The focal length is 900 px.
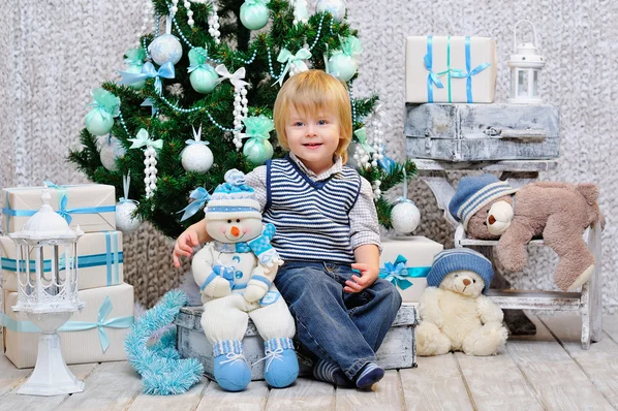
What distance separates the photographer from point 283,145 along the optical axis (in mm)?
2392

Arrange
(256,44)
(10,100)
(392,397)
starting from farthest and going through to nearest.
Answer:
1. (10,100)
2. (256,44)
3. (392,397)

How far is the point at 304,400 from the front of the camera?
2.03m

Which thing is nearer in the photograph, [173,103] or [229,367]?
[229,367]

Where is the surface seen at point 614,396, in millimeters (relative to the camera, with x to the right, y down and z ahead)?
(699, 437, 2053)

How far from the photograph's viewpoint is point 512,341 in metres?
2.66

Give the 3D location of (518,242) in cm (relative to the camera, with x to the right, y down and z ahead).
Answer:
(59, 10, 252)

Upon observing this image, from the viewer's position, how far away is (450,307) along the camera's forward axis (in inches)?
99.2

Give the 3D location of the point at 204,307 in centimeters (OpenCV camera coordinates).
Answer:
(-26, 25, 223)

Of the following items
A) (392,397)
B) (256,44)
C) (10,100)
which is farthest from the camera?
(10,100)

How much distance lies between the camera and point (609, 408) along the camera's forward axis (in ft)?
6.42

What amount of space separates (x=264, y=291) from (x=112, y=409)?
0.46 m

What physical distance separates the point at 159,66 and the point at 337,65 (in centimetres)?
52

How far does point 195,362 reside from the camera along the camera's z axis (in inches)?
85.7

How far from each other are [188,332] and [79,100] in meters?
1.12

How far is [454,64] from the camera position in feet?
9.10

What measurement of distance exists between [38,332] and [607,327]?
1.74 metres

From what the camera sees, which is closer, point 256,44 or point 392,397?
point 392,397

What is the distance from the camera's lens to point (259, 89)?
8.72 ft

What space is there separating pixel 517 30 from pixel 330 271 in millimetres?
1261

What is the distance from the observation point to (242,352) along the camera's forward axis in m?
2.13

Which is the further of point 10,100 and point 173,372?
point 10,100

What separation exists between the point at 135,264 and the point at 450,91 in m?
1.21
